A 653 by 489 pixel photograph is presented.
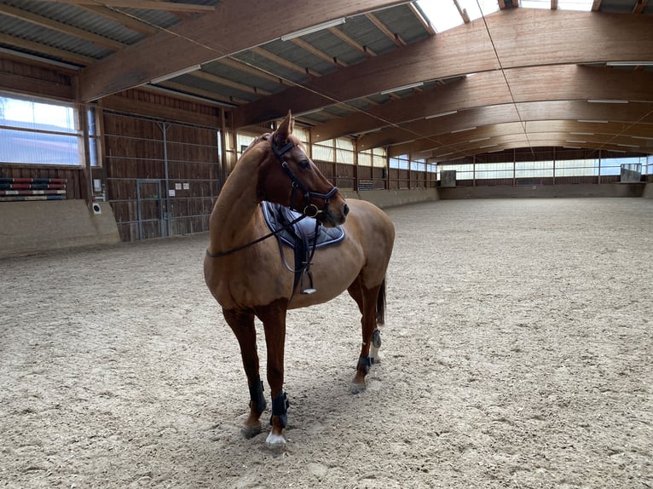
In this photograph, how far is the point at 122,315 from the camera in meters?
4.79

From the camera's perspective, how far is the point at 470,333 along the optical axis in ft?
13.0

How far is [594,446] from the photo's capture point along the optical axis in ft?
7.17

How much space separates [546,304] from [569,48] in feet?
28.6

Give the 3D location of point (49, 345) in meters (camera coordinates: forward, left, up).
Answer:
(3.88, 2.65, -0.96)

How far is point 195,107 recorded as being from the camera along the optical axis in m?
14.8

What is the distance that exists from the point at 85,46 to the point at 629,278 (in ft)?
40.7

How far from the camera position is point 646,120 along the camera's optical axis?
752 inches

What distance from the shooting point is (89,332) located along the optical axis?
4230 mm

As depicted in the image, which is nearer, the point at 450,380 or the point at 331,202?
the point at 331,202

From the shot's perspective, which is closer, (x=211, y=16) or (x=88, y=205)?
(x=211, y=16)

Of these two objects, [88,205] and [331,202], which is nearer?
[331,202]

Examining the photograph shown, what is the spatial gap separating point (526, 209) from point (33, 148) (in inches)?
822

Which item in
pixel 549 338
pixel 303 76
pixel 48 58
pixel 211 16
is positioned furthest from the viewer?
pixel 303 76

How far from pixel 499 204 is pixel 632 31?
19442 millimetres

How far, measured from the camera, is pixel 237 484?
6.57 ft

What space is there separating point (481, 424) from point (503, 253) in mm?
6687

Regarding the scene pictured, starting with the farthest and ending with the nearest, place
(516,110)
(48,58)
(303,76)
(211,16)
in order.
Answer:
(516,110) → (303,76) → (48,58) → (211,16)

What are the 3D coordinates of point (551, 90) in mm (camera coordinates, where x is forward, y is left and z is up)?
(14969, -8263, 5661)

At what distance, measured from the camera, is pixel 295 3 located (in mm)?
8125

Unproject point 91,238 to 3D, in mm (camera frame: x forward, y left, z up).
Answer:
(11352, 6552, 155)

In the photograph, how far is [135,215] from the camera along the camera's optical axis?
12.9 m

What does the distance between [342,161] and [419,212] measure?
219 inches
